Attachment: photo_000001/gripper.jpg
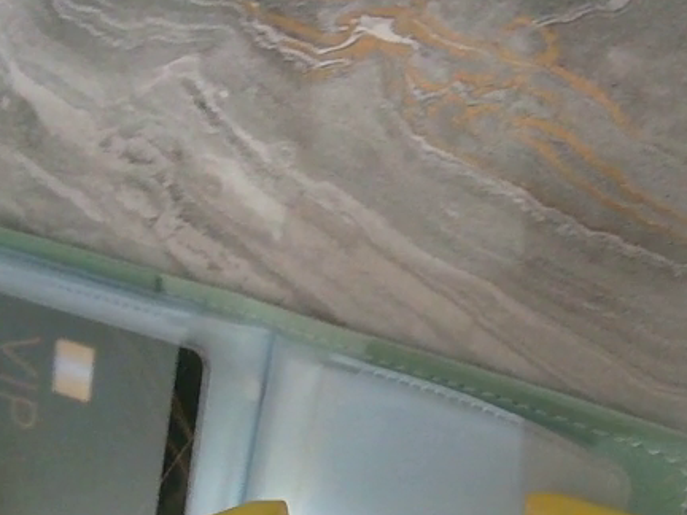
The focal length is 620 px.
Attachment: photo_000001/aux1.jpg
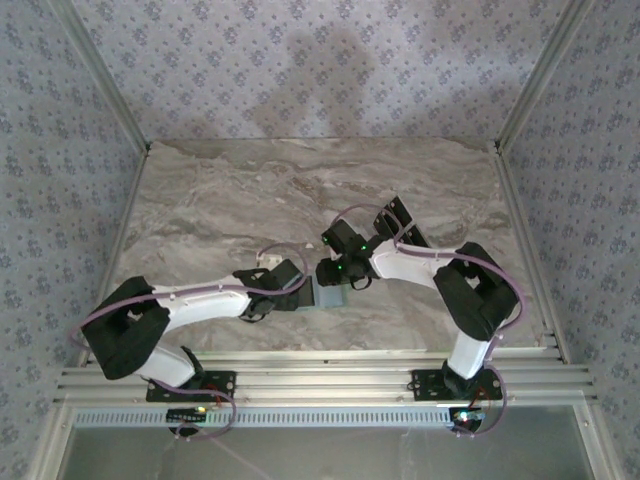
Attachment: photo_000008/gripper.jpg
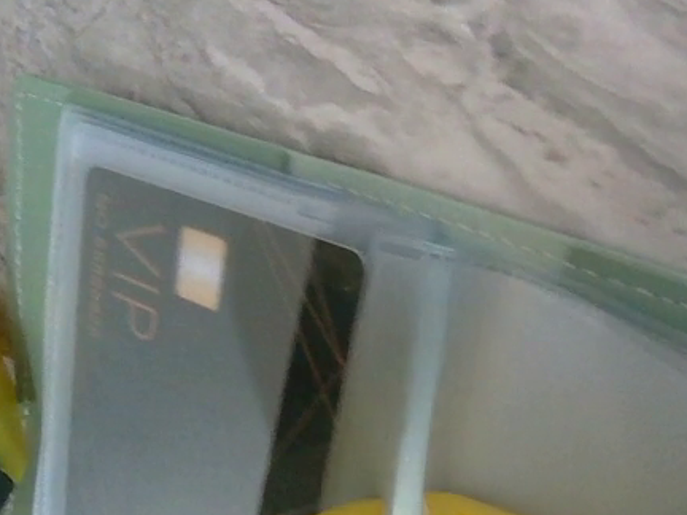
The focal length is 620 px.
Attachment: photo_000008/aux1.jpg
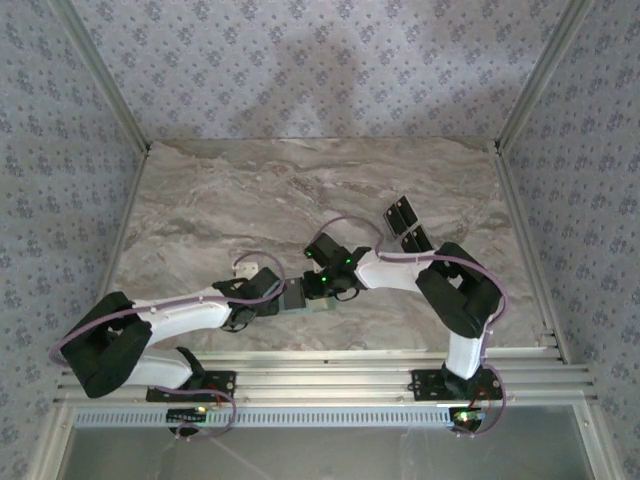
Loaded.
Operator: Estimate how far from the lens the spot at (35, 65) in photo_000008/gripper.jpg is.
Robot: 12.9 cm
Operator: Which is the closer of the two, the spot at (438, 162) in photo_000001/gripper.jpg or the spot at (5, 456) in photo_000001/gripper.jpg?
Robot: the spot at (438, 162) in photo_000001/gripper.jpg
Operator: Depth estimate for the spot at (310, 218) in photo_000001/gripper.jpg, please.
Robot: 11.4 cm
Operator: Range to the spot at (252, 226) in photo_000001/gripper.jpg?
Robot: 11.9 cm
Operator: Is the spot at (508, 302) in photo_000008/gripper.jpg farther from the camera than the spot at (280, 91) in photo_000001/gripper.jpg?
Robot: no
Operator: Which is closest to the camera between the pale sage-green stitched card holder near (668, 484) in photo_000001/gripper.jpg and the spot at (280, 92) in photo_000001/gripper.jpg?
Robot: the pale sage-green stitched card holder near (668, 484) in photo_000001/gripper.jpg
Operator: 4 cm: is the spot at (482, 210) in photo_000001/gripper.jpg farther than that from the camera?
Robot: yes
